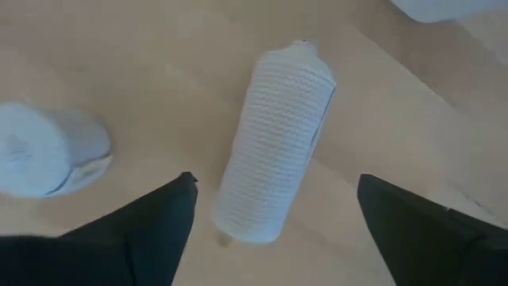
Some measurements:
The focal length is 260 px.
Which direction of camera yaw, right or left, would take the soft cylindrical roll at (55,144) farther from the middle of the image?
right

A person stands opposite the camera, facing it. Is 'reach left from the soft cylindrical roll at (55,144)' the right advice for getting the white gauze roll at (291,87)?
yes

